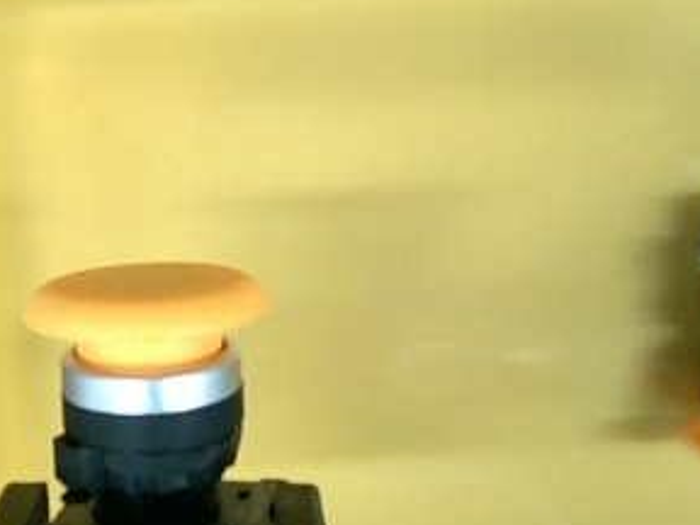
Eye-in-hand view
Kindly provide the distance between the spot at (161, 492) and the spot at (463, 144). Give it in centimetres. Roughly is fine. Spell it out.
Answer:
Fourteen centimetres.
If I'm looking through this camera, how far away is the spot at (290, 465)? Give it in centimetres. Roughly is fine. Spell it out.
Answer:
Twenty-eight centimetres.
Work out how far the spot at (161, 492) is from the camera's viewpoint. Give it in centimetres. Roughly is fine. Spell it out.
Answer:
Fourteen centimetres.
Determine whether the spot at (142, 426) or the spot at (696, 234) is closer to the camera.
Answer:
The spot at (142, 426).
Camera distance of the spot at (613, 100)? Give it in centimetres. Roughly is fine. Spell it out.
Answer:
Twenty-six centimetres.
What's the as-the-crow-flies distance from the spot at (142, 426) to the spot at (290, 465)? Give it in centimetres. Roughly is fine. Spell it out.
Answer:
Fourteen centimetres.
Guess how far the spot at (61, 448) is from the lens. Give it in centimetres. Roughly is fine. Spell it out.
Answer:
Fifteen centimetres.
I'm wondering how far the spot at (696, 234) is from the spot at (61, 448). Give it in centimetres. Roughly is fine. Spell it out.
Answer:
Twenty centimetres.
